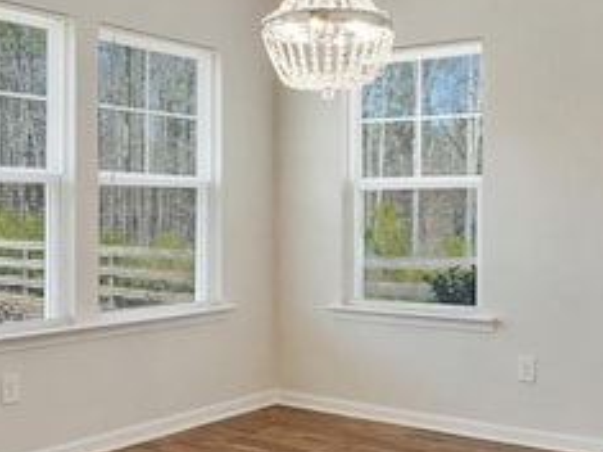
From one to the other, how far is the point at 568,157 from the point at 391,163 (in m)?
1.07

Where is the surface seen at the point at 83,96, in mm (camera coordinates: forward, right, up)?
(4371, -1062, 635)

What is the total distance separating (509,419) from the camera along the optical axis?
4.69m

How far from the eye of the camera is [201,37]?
502 cm

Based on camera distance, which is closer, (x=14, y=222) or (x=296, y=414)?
(x=14, y=222)

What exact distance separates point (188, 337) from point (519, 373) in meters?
1.79

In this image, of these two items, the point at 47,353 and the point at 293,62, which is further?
the point at 47,353

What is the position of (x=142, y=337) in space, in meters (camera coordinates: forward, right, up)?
(4.73, -0.83, -0.58)

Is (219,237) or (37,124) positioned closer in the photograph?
(37,124)

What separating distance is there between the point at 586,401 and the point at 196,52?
2.81 meters

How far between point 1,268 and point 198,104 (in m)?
1.58

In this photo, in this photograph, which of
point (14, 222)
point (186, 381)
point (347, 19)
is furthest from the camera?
point (186, 381)

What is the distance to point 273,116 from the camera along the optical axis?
18.2 feet

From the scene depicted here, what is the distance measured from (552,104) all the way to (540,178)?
38 centimetres

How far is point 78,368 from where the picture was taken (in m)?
4.40

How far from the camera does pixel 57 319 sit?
14.3 ft

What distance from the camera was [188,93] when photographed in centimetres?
510

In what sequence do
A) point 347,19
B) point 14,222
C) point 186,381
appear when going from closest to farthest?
point 347,19
point 14,222
point 186,381

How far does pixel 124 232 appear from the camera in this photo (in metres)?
4.71

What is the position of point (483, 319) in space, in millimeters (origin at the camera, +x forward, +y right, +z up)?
(4734, 959, -488)

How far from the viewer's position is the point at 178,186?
5.01 metres

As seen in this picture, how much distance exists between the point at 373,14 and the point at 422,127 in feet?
7.49

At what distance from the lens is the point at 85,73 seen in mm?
4378
